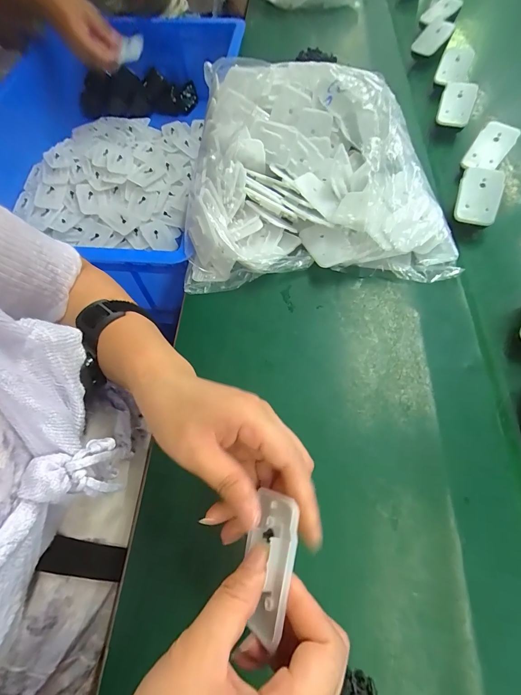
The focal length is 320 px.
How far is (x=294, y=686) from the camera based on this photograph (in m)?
0.129

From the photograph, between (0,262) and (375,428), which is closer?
(0,262)

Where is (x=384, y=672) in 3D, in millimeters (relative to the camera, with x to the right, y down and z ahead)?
(80, 210, 207)

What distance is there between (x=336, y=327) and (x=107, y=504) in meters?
0.262

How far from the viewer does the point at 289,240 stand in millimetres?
364

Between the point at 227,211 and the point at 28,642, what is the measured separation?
40.9cm

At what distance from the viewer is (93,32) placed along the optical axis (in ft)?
1.690

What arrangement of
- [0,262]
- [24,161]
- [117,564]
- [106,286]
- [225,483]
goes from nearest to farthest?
[225,483]
[0,262]
[117,564]
[106,286]
[24,161]

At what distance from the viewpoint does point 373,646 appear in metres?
0.214

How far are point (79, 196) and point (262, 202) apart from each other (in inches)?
14.47

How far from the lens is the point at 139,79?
657 millimetres

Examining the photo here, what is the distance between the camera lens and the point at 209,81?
1.398ft

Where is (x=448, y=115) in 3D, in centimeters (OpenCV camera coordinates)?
(24.3, -29.9, 41.5)

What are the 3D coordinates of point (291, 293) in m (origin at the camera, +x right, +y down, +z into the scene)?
(0.033, -0.058, 0.345)

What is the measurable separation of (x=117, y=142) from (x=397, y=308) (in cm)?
62.1

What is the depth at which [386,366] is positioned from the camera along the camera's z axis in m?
0.300

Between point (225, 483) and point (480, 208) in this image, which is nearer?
point (225, 483)

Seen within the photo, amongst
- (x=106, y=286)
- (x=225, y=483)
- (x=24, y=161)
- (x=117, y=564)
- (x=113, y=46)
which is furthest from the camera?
(x=24, y=161)

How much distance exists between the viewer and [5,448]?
0.179 meters

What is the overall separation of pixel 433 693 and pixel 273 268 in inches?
13.61

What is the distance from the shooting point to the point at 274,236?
356 mm

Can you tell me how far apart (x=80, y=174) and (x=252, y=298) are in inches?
17.36

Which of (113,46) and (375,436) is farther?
(113,46)
